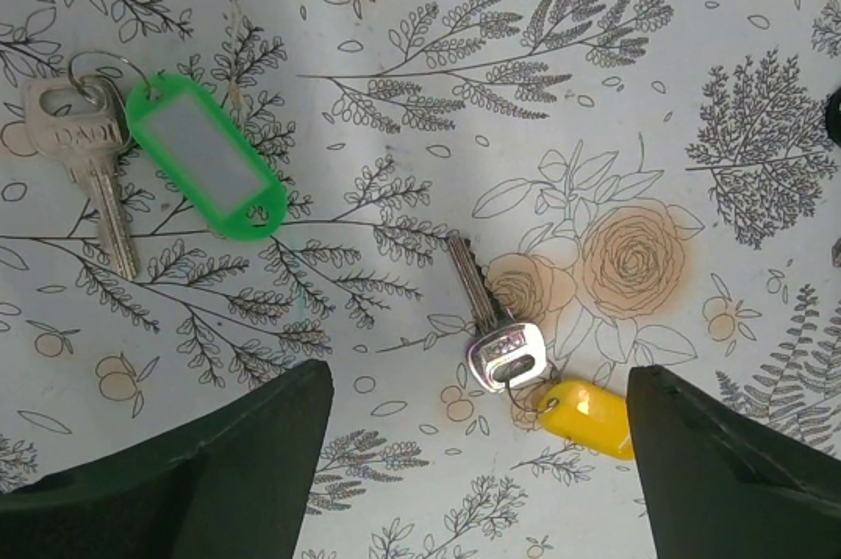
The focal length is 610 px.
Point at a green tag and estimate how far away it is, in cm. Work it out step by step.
Position in the image: (208, 156)
Edge pixels: (175, 184), (240, 128)
Span in pixels = sqrt((240 - 175)**2 + (184 - 128)**2) = 86 px
True span ~ 2.3 cm
Depth = focal length * true span / span in pixels = 610 * 2.3 / 86 = 16.3 cm
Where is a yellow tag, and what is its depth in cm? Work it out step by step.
Position in the image: (585, 416)
Edge pixels: (580, 443), (603, 388)
Span in pixels = sqrt((603 - 580)**2 + (443 - 388)**2) = 60 px
True span ~ 2.1 cm
Depth = focal length * true span / span in pixels = 610 * 2.1 / 60 = 21.4 cm
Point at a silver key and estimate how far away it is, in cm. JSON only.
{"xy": [491, 328], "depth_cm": 19.4}
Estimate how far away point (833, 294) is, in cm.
22.5
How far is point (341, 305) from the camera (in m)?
0.18
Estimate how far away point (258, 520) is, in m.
0.10
